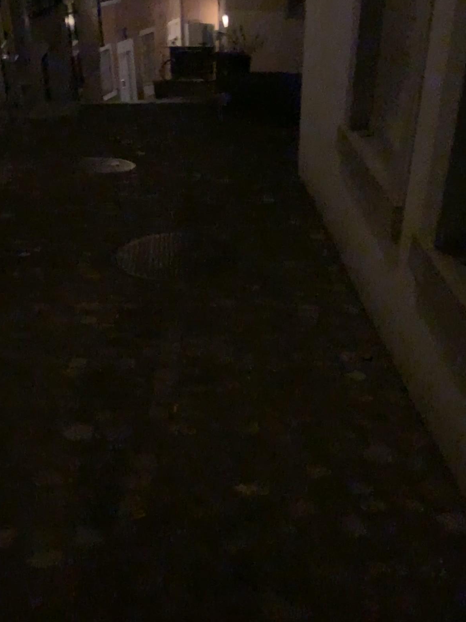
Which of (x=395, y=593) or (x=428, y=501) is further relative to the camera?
(x=428, y=501)

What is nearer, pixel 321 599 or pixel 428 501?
pixel 321 599

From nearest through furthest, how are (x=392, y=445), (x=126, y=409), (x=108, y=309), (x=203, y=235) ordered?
1. (x=392, y=445)
2. (x=126, y=409)
3. (x=108, y=309)
4. (x=203, y=235)

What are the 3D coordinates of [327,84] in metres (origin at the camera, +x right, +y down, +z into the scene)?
(0.57, -1.36, 3.75)

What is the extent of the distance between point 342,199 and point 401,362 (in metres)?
1.26

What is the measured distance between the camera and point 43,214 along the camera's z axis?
4240 mm

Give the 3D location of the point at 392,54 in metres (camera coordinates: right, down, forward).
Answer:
(0.70, -1.12, 2.73)

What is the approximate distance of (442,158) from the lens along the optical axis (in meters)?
1.90

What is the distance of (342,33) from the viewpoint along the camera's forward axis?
129 inches

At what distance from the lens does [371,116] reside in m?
3.04

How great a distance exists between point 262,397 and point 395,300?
2.13 ft

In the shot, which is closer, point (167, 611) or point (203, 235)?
point (167, 611)

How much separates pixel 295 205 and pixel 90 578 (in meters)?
3.32

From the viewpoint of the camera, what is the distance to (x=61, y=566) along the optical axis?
1641mm

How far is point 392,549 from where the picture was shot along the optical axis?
1668 mm

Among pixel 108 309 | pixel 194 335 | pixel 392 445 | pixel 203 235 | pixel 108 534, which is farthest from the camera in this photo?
pixel 203 235

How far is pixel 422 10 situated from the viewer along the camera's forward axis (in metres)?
2.14

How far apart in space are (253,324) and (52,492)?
125 cm

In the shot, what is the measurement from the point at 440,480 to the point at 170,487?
81cm

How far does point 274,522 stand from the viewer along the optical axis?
1.76m

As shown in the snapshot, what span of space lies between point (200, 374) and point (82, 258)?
4.57ft

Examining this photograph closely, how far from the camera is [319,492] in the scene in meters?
1.87

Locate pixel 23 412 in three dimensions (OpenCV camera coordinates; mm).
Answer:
(-738, 357, 2238)
